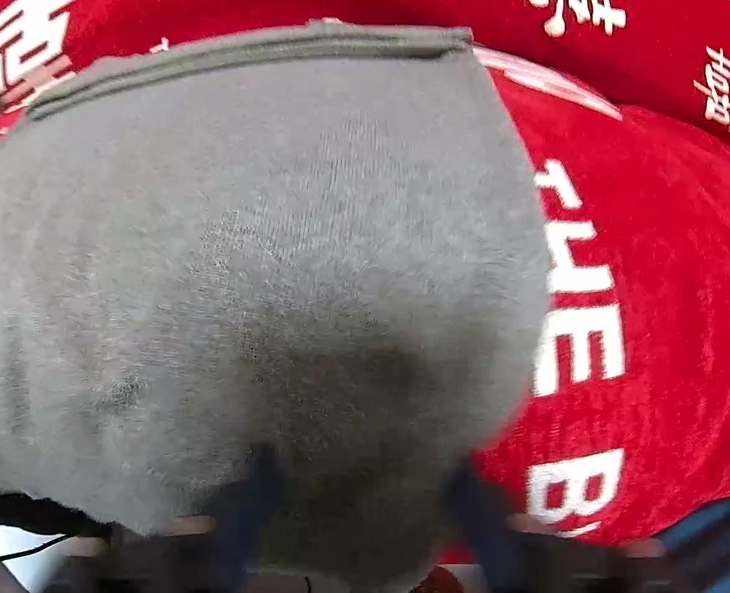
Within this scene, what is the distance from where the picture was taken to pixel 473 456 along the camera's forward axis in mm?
113

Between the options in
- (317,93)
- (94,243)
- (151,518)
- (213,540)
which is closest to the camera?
(213,540)

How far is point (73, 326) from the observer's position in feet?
0.372

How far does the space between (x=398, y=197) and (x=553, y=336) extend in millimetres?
75

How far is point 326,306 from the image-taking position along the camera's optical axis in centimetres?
12.0

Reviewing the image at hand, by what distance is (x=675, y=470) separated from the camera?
0.113 meters

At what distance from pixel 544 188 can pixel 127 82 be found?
0.299 metres

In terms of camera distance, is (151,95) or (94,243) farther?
(151,95)

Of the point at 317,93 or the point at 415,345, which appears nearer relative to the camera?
the point at 415,345

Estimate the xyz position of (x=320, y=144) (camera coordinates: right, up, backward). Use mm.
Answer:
(-18, 66, -154)

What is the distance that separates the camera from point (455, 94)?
7.53 inches

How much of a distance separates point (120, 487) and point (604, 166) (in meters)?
0.271

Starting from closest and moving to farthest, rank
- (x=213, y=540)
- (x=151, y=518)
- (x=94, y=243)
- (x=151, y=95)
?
(x=213, y=540) < (x=151, y=518) < (x=94, y=243) < (x=151, y=95)

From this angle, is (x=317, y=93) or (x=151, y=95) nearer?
(x=317, y=93)

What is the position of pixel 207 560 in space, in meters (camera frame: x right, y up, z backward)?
(-0.033, -0.053, -0.060)

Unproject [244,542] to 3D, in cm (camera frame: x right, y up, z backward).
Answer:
(-2.9, -5.7, -7.4)

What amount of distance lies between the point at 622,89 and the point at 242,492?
64.2 centimetres

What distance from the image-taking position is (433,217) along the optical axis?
137mm

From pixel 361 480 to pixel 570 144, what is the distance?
205 mm

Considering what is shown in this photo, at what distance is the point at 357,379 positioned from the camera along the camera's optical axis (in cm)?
11.5

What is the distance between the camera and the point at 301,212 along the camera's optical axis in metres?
0.134

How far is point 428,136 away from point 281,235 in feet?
0.279

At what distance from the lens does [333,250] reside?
0.414 ft
